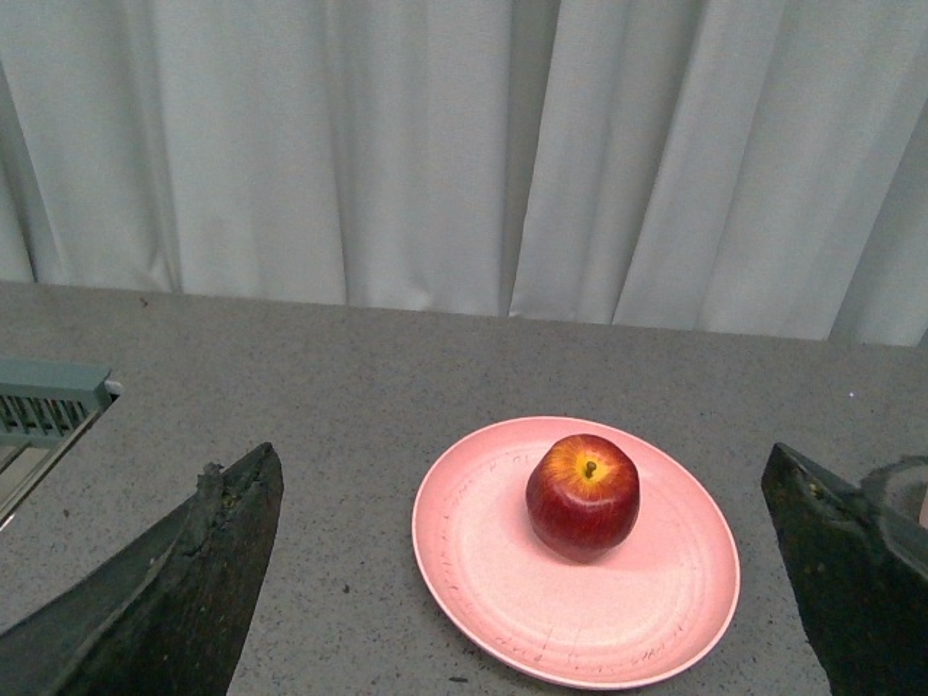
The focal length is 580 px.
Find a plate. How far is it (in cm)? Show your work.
Position in the image: (493, 582)
Endpoints: (416, 495), (734, 610)
Apparent size = √((734 - 416)² + (610 - 495)²) = 338 px
Physical size ≈ 22.4 cm
Depth = focal length · physical size / apparent size = 580 · 22.4 / 338 = 38.4 cm
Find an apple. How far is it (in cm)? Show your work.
Position in the image: (582, 496)
Endpoints: (548, 545), (620, 450)
Apparent size = √((620 - 548)² + (545 - 450)²) = 119 px
Physical size ≈ 8.2 cm
Depth = focal length · physical size / apparent size = 580 · 8.2 / 119 = 40.0 cm
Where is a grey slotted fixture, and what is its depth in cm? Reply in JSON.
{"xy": [51, 398], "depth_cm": 57.2}
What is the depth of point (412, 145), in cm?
61.3
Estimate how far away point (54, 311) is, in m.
0.68
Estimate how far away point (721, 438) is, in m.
0.55
